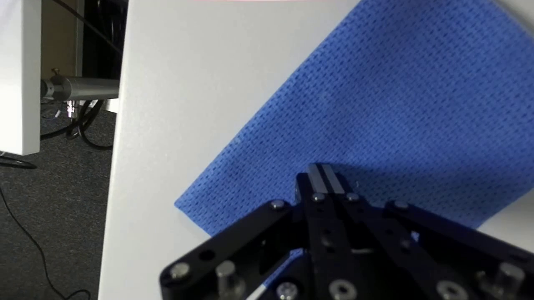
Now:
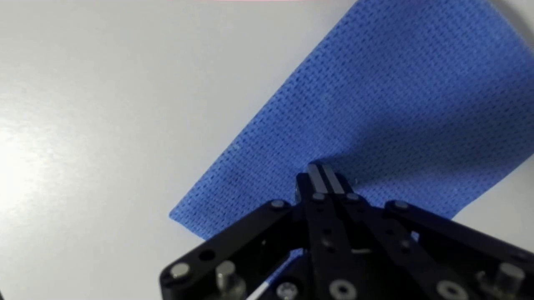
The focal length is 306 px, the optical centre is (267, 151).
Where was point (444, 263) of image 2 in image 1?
on the gripper
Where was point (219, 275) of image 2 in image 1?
on the gripper
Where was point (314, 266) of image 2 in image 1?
on the gripper
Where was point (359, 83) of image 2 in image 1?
moved
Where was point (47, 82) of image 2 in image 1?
hidden
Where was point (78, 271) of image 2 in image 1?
out of view
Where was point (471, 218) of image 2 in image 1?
out of view
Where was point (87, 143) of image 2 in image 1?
out of view
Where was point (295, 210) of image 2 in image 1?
on the gripper
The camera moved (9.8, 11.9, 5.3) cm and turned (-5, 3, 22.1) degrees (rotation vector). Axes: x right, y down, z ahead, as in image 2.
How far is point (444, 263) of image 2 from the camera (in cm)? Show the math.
Same point in image 1: it moves with the camera, so can't triangulate
Estimated depth: about 11.2 cm
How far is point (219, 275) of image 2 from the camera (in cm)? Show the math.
Same point in image 1: it moves with the camera, so can't triangulate
Estimated depth: about 8.7 cm
